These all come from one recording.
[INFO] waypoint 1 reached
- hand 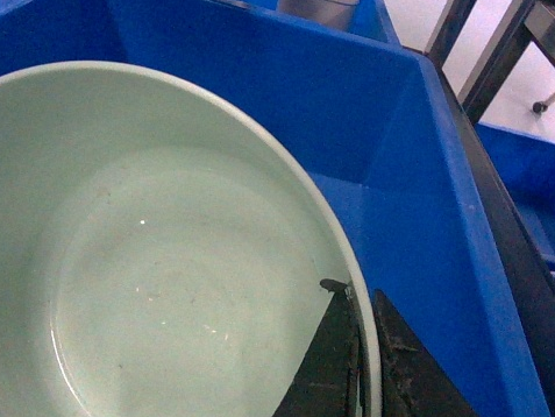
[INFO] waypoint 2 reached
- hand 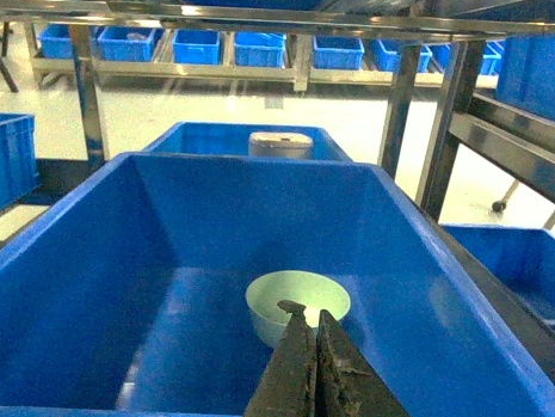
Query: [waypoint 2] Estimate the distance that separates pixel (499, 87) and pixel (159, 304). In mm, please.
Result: 872
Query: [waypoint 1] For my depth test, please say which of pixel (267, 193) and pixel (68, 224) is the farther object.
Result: pixel (68, 224)
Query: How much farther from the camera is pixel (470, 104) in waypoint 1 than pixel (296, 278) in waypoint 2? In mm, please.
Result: 263
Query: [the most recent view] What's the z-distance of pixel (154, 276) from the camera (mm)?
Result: 670
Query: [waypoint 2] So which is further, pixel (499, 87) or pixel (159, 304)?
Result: pixel (499, 87)
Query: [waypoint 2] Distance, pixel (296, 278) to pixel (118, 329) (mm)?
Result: 224
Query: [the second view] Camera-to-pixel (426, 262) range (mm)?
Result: 410
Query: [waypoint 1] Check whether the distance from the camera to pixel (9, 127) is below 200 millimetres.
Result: yes
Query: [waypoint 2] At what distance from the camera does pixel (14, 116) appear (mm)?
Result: 1049
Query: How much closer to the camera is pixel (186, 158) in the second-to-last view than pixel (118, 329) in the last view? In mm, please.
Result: 437
